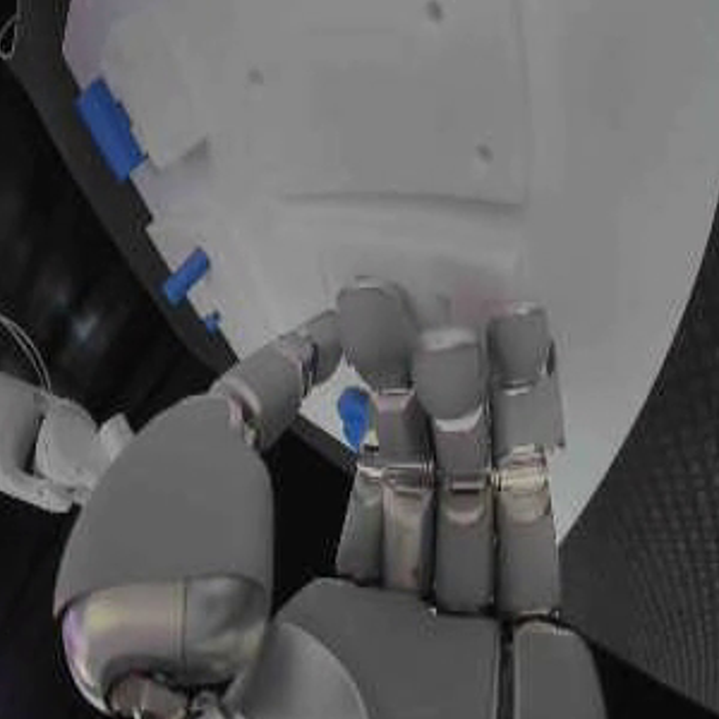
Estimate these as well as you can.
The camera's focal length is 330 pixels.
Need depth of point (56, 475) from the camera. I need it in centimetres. around 22.4 cm
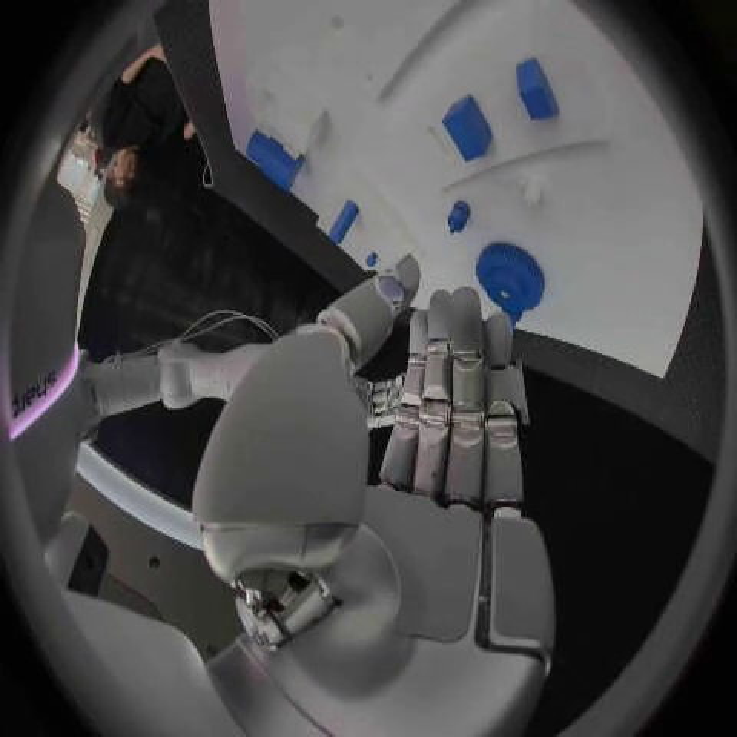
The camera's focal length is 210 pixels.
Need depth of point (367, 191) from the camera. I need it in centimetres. around 16.9 cm
